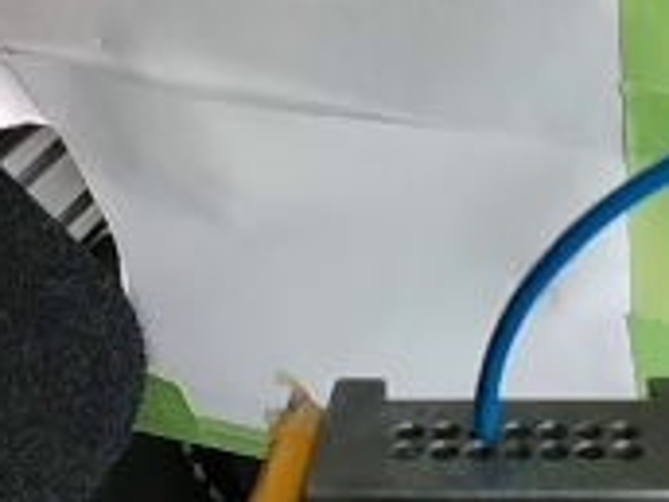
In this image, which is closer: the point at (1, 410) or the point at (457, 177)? the point at (457, 177)
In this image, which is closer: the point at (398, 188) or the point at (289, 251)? the point at (398, 188)
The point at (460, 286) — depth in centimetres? 41.6 cm
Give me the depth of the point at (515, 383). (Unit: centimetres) 43.4 cm
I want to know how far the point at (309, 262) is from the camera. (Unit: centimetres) 46.2 cm
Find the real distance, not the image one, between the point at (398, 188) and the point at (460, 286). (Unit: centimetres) 4.3 cm
